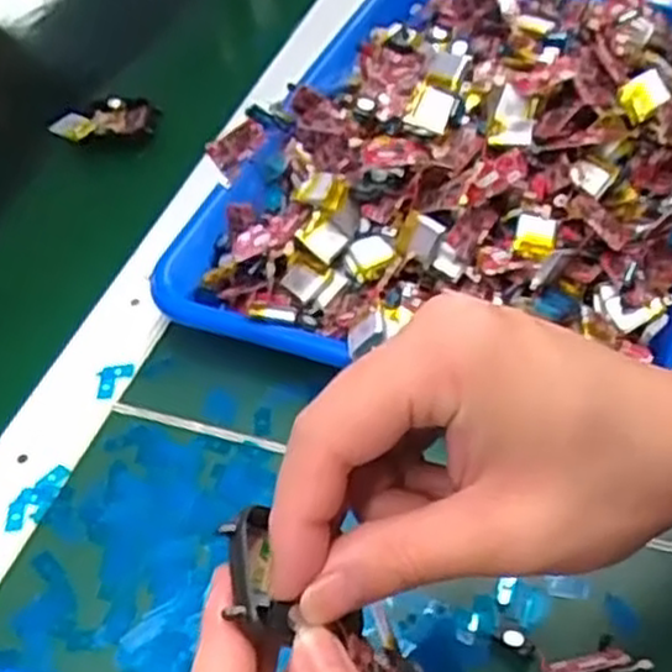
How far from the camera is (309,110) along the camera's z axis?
467mm

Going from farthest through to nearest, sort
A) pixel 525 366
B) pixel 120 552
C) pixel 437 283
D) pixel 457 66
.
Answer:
pixel 457 66 > pixel 437 283 > pixel 120 552 > pixel 525 366

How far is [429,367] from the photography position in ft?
0.68

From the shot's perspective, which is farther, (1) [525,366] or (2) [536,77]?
(2) [536,77]

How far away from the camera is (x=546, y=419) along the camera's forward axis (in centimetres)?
20.7

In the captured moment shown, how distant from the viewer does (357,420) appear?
210mm

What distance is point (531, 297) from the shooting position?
0.38m

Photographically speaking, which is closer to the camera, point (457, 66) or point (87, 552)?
point (87, 552)

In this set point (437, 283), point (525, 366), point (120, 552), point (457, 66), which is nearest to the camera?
point (525, 366)

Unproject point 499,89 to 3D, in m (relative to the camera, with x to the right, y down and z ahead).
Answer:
(0.078, -0.115, 0.416)

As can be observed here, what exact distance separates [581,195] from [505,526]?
22.4 cm

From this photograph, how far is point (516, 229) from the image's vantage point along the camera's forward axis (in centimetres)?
40.2

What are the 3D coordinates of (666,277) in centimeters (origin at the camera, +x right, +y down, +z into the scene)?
(15.1, -2.7, 39.1)

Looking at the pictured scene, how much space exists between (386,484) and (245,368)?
0.18 metres

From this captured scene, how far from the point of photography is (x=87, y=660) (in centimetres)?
33.0

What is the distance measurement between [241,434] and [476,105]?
19.0 centimetres

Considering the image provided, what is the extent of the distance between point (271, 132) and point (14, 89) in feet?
3.00

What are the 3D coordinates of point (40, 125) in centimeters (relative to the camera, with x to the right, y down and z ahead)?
(-40.5, -28.7, 128.9)

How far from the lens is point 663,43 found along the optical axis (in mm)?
481

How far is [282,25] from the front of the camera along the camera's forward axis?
1501mm

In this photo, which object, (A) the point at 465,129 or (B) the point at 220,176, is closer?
(A) the point at 465,129

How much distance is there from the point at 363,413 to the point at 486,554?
0.05m

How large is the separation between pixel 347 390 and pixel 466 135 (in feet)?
0.78
